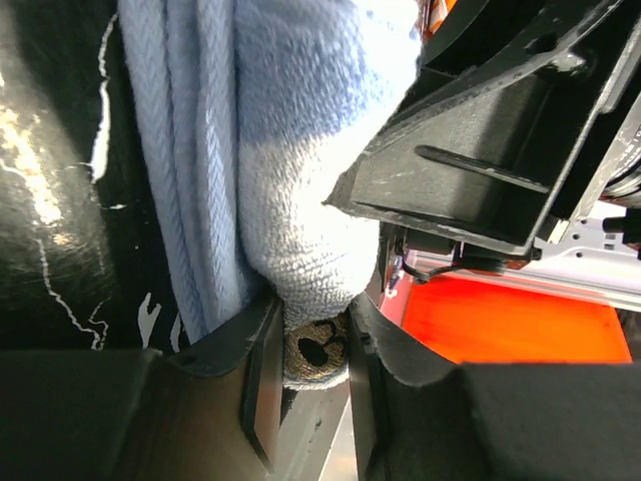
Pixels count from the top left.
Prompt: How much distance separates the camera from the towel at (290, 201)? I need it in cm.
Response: roughly 9.8 cm

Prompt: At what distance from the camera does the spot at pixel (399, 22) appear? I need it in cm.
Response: roughly 7.8 cm

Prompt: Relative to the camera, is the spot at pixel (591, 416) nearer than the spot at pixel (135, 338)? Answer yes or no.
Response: yes

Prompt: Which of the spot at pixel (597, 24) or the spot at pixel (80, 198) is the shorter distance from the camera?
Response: the spot at pixel (80, 198)

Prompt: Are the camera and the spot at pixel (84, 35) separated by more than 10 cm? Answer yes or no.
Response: no

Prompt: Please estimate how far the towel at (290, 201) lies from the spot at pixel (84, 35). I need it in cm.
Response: roughly 5.3 cm

